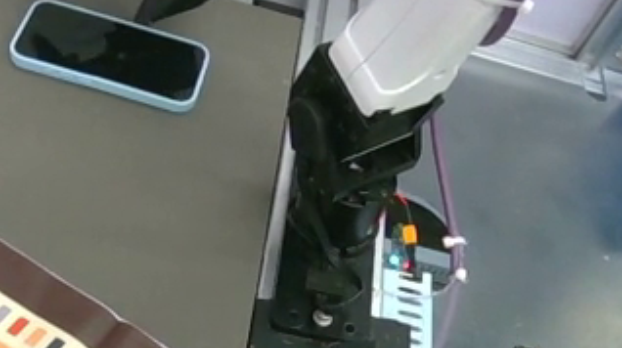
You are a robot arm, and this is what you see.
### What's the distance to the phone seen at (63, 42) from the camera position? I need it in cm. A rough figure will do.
62 centimeters.

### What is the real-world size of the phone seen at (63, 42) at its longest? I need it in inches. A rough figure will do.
6 inches, roughly.

